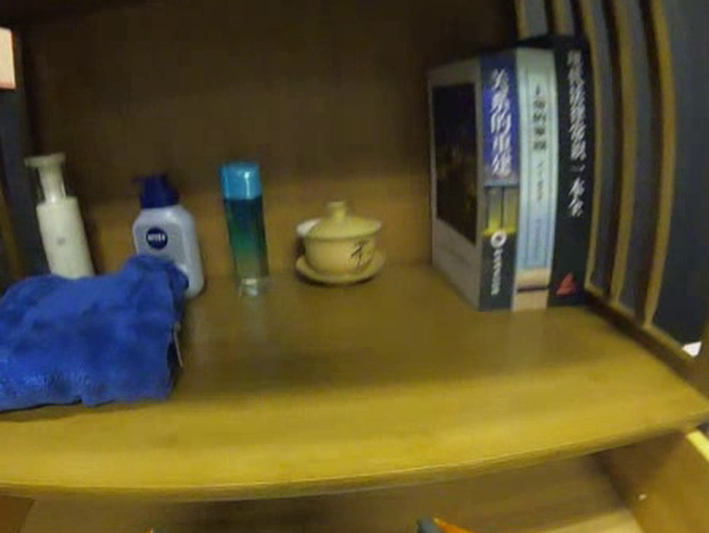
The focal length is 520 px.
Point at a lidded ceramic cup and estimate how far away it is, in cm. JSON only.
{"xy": [340, 245], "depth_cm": 48.5}
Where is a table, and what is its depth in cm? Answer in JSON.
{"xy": [375, 404], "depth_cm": 32.0}
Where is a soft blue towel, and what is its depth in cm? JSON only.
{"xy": [70, 341], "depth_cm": 31.4}
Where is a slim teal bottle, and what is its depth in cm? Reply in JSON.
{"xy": [244, 223], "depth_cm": 48.2}
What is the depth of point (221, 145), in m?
0.515
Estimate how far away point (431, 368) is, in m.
0.355
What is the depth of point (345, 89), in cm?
49.1
